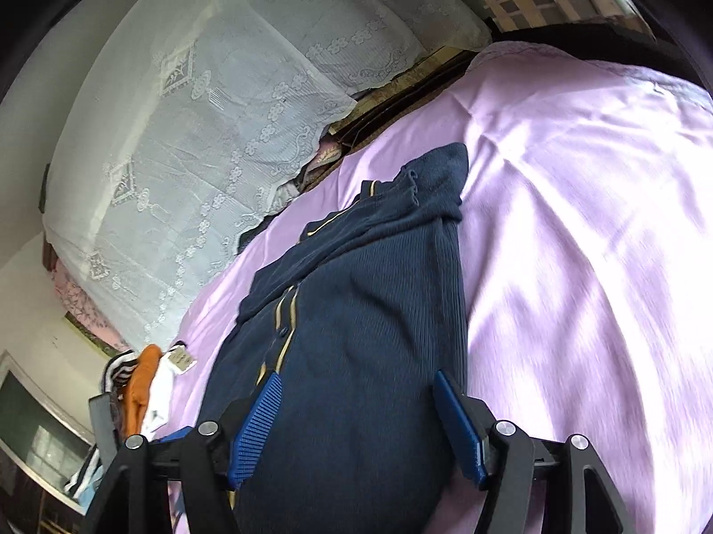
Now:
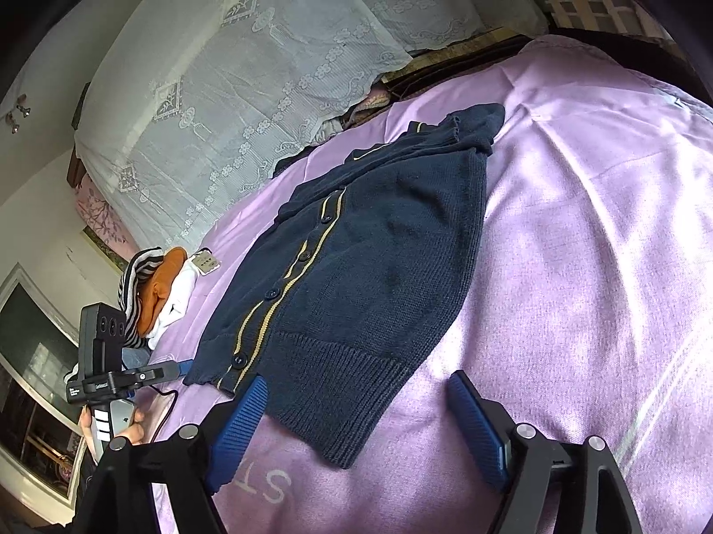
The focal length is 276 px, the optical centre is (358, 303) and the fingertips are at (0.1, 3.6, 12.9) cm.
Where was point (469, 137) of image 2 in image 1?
[430, 204]
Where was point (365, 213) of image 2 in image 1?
[320, 327]
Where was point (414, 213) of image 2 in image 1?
[375, 336]
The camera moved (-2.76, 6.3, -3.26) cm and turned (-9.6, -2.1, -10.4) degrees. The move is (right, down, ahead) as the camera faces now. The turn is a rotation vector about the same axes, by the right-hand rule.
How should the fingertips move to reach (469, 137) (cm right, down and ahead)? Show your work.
Match in image 1: (430, 204)
Lens distortion: too large to triangulate
Estimated depth ~ 21.1 cm
Right of the camera ~ 10.6 cm
Down from the camera ~ -15.8 cm
From the fingertips = (right, down, depth) - fingertips = (10.6, -15.8, 21.1) - (0.1, 3.6, 12.9) = (10.5, -19.4, 8.2) cm
Is that point where the fingertips would close? no
